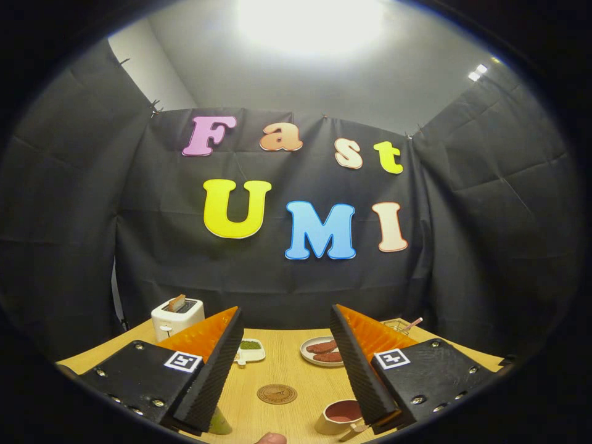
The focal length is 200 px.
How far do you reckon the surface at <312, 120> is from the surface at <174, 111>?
approximately 89.4 centimeters
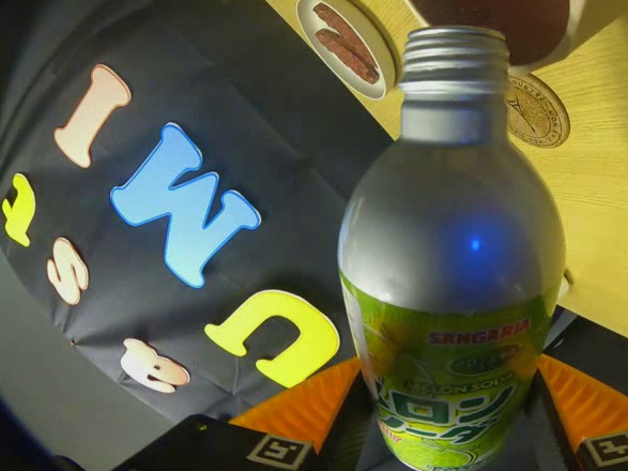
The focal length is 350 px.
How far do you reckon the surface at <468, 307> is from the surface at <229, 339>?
approximately 93.0 centimeters
